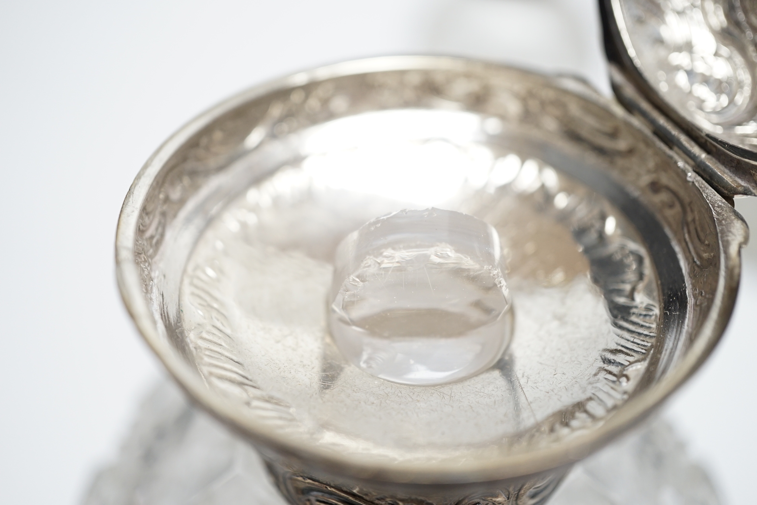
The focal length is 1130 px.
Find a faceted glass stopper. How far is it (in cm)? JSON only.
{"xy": [421, 297], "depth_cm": 12.6}
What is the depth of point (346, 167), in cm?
14.8
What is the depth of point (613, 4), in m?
0.150
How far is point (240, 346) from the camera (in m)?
0.125
